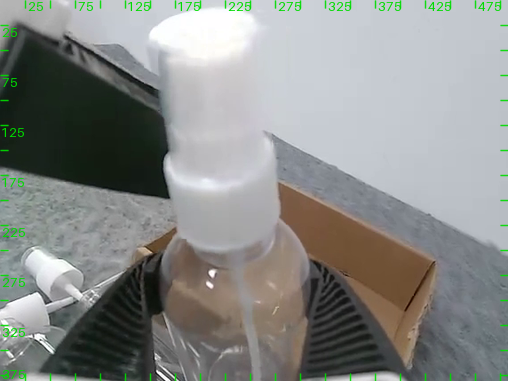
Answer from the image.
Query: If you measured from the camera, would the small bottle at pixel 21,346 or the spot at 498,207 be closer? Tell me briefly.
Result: the small bottle at pixel 21,346
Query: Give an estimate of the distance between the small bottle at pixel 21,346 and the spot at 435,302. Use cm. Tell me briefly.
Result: About 30.3 centimetres apart.
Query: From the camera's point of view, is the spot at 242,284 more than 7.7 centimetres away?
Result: yes
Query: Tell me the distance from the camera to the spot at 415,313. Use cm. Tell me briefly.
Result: I'd say 27.1 centimetres.
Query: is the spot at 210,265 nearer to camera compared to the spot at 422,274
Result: yes
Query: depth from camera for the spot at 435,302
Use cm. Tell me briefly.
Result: The camera is 34.0 centimetres from the spot at 435,302.
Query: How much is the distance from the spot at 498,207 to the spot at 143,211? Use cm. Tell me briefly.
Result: It comes to 36.4 centimetres.
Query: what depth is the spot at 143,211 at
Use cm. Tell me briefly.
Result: 35.6 centimetres from the camera.
